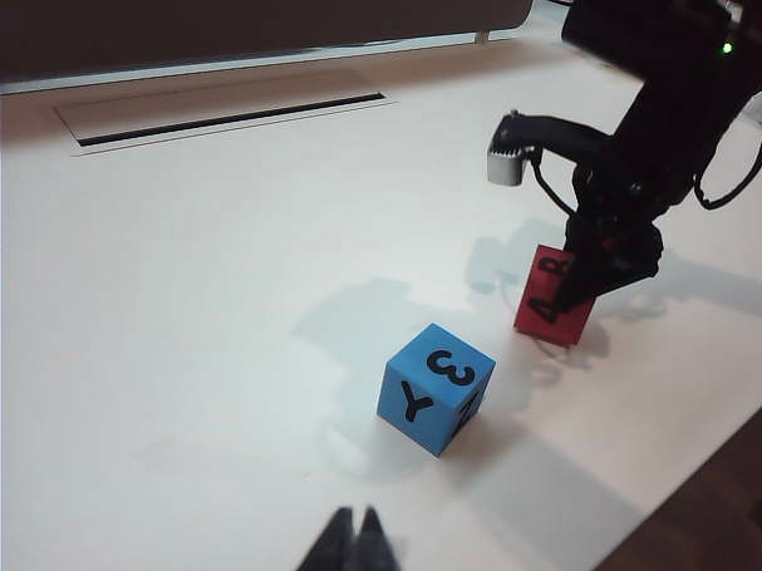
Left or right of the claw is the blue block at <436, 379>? Right
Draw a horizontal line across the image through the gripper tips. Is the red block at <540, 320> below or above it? Above
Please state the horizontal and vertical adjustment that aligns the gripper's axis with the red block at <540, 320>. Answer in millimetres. Right: 106 millimetres, then down: 148 millimetres
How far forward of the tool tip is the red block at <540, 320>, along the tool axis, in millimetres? 317 millimetres
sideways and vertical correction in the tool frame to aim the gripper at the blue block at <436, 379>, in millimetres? Right: 21 millimetres, then down: 123 millimetres
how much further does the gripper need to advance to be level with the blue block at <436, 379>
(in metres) 0.207 metres
